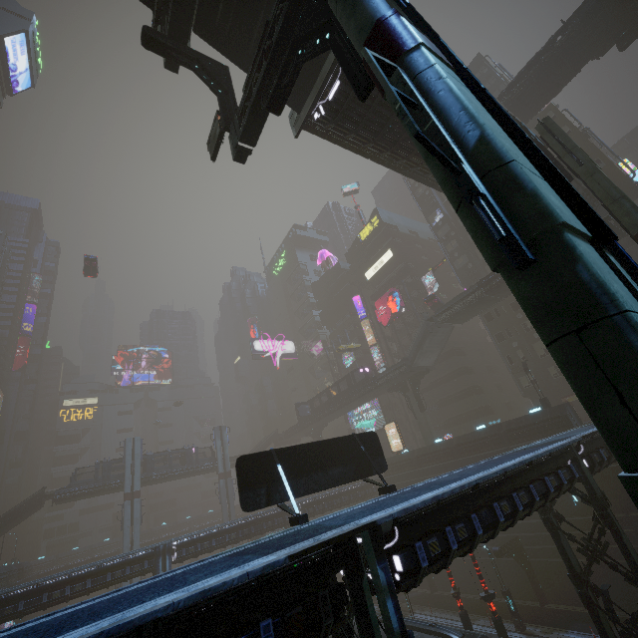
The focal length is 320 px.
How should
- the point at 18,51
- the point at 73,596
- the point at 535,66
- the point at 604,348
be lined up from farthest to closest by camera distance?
the point at 18,51 > the point at 535,66 > the point at 73,596 > the point at 604,348

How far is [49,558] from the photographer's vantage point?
68062mm

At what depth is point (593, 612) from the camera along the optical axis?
1437 cm

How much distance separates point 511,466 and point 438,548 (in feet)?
14.3

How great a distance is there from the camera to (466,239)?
46.8 meters

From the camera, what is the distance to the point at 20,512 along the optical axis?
42438 mm

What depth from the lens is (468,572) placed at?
3256cm

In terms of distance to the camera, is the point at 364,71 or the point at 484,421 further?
the point at 484,421

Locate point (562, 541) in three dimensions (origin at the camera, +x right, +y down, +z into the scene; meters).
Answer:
(11.94, 10.91, 15.62)

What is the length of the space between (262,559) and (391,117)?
18176mm

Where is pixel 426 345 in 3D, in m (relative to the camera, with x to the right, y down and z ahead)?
(13.54, 3.34, 40.31)

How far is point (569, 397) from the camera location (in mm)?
35406

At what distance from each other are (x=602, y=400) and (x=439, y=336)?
40408 mm

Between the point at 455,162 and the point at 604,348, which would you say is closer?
the point at 604,348

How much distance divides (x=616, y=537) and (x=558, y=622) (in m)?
17.3

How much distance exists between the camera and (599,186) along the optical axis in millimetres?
15039

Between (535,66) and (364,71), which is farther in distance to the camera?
(535,66)

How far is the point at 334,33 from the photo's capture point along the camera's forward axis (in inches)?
301

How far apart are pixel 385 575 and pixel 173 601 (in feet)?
16.7

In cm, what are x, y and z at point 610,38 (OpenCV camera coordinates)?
(2602, -2504, 2847)

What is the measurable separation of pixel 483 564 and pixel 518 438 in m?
13.2

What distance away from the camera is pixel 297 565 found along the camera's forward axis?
691 centimetres

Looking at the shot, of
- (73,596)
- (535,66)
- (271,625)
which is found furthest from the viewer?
(535,66)
